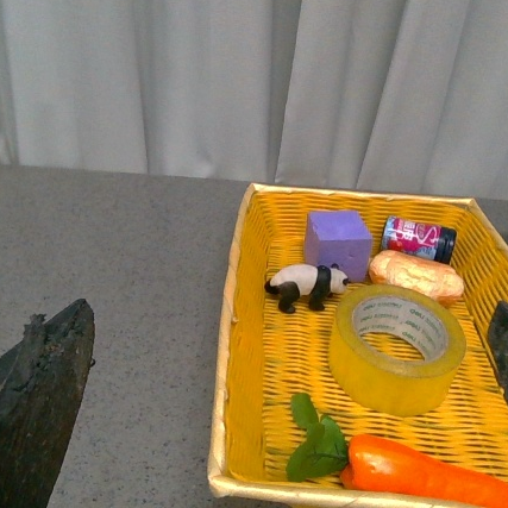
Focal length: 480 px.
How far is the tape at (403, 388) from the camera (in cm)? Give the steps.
True size ≈ 10.1 cm
Opposite edges: (332, 330), (455, 371)
Size in pixels = sqrt((455 - 332)^2 + (371 - 330)^2) = 130 px
Depth = focal length * true size / size in pixels = 480 * 10.1 / 130 = 37.3 cm
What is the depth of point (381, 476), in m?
0.316
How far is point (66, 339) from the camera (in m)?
0.083
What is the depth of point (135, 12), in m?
0.617
